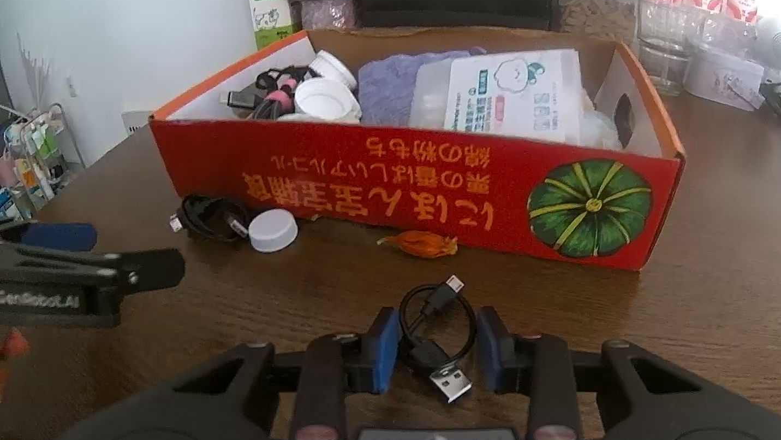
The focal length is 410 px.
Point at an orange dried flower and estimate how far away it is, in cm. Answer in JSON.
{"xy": [423, 244], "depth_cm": 21.1}
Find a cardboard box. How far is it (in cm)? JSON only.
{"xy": [544, 199], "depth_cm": 18.5}
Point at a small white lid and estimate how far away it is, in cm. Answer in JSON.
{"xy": [271, 232], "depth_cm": 22.2}
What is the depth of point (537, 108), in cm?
17.3
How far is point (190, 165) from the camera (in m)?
0.241
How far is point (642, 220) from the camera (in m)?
0.176
